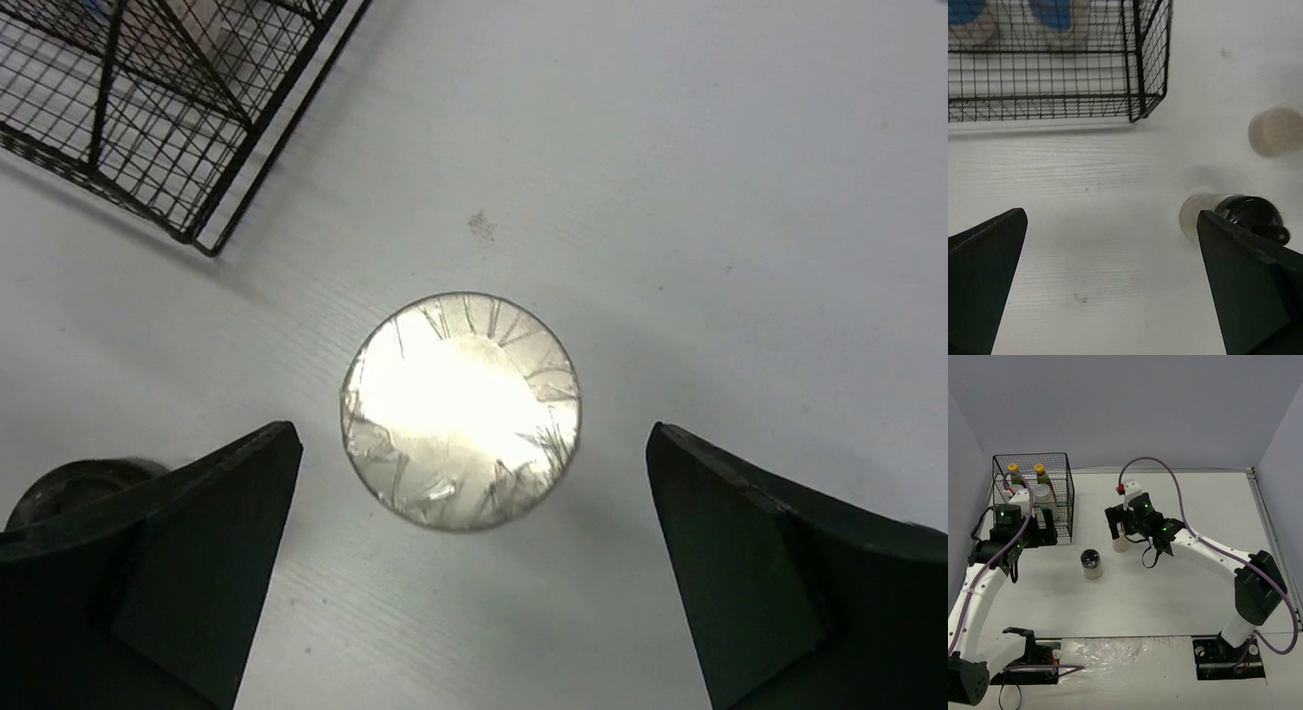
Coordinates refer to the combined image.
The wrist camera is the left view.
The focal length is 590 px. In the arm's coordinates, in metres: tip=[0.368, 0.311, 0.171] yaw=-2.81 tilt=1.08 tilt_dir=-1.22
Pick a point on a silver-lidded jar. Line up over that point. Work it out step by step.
Silver-lidded jar: pixel (461, 412)
Where the gripper would land: (471, 438)
Offset right in the image ≈ -0.003 m
Offset up in the image ≈ 0.007 m
Image right, in the arm's axes = (cos(yaw), sin(yaw)) = (cos(-2.81), sin(-2.81)) = (-0.946, -0.326)
Image up, in the arm's axes = (-sin(yaw), cos(yaw)) = (0.326, -0.946)
Move = offset right × image right + offset up × image up = -0.003 × (-0.946, -0.326) + 0.007 × (0.326, -0.946) = (0.005, -0.006) m
New position = tip + move = (0.368, 0.311) + (0.005, -0.006) = (0.373, 0.305) m
Distance to move = √(0.005² + (-0.006)²) = 0.008 m
Lined up already (within 0.02 m)? 0.008 < 0.02, so yes
